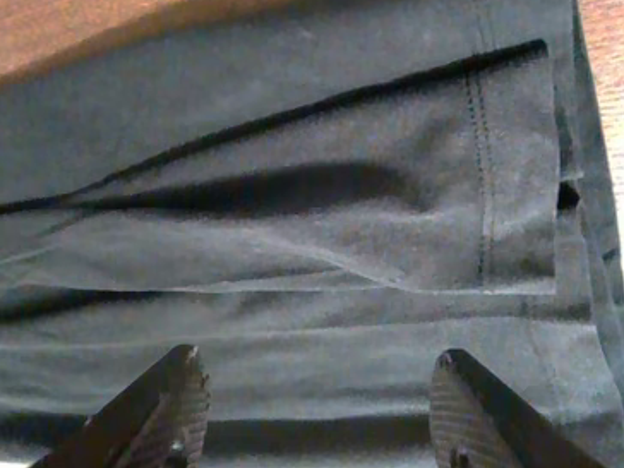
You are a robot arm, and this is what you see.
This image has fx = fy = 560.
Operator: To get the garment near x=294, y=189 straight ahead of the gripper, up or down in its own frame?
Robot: Down.
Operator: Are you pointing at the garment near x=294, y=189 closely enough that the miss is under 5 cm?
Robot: Yes.
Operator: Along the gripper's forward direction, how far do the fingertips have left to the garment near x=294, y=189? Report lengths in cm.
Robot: 11.7 cm.
